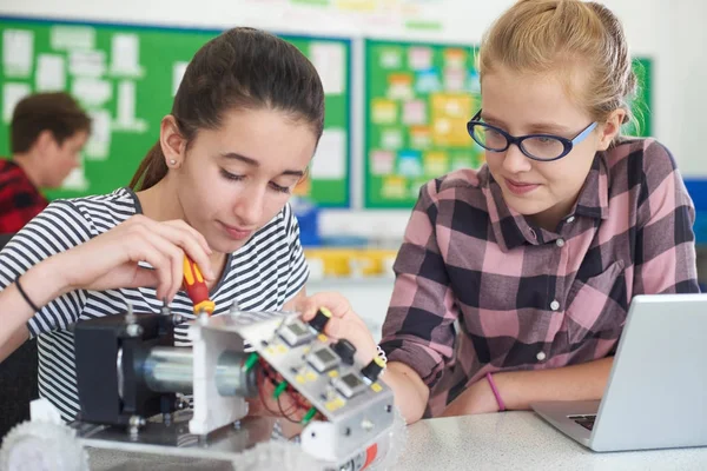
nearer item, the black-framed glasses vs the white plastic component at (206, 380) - The white plastic component.
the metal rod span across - 0.04 m.
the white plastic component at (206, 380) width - 0.05 m.
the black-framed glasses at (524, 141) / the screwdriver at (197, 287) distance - 0.48 m.
